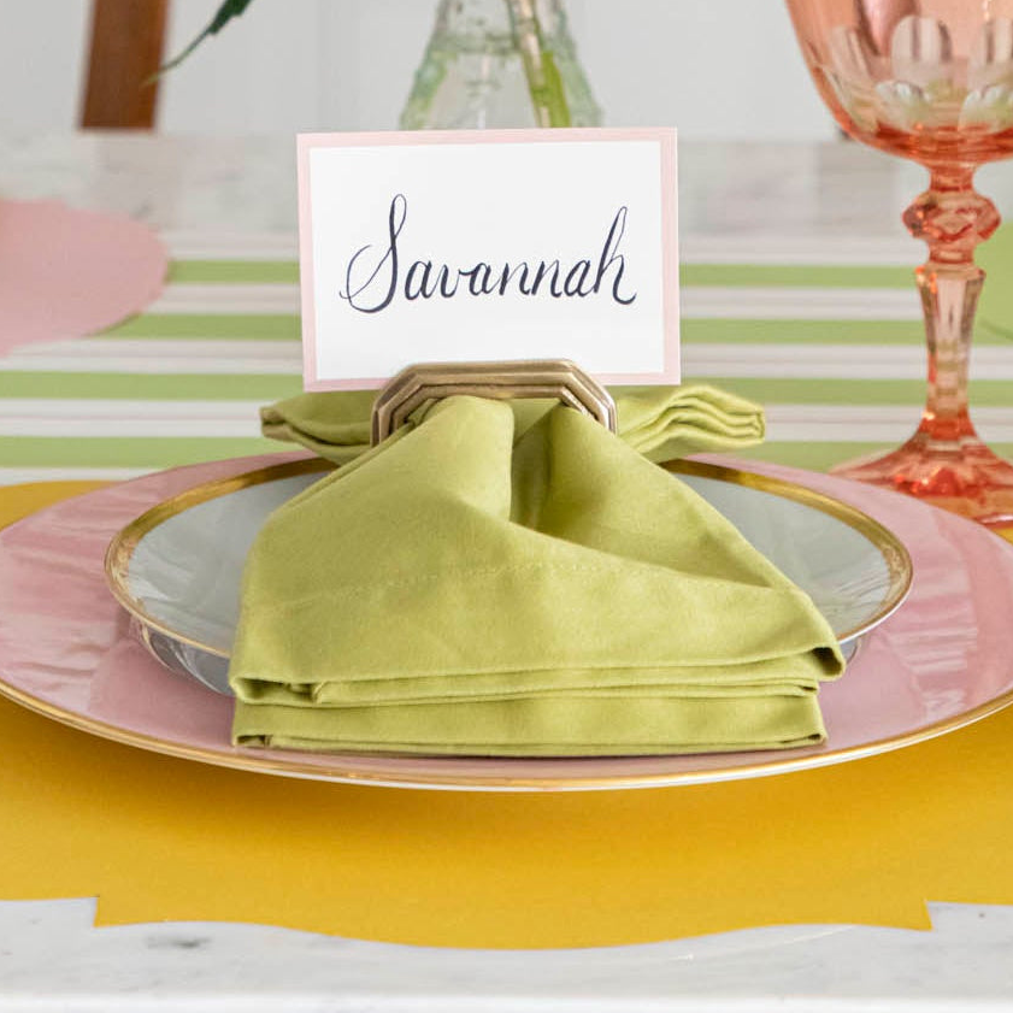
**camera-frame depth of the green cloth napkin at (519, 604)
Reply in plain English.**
The distance between the lens and the green cloth napkin at (519, 604) is 83.5 cm.

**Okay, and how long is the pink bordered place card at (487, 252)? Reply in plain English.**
The overall length of the pink bordered place card at (487, 252) works out to 10.4 cm.

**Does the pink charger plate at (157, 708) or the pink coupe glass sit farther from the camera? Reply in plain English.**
Comparing the pink charger plate at (157, 708) with the pink coupe glass, the object at greater depth is the pink coupe glass.

